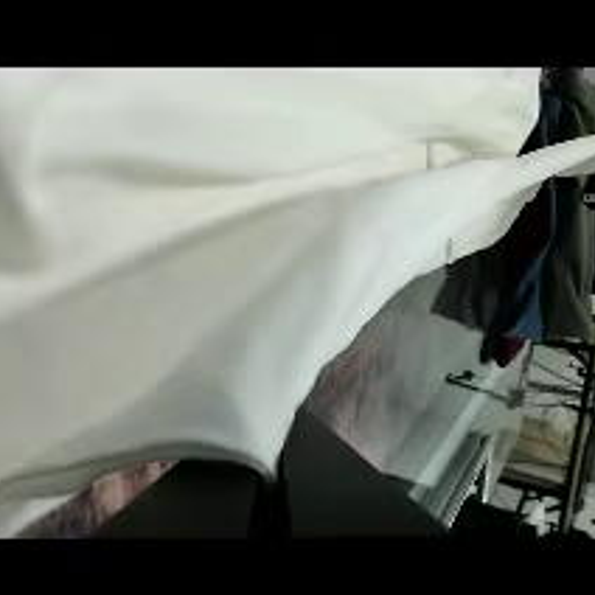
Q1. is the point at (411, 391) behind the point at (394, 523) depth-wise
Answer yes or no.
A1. yes

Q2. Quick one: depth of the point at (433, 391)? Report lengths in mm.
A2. around 769 mm

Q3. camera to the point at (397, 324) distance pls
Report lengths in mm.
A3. around 639 mm

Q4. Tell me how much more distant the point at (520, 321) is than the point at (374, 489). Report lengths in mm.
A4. around 771 mm

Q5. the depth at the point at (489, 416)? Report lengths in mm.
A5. around 1019 mm

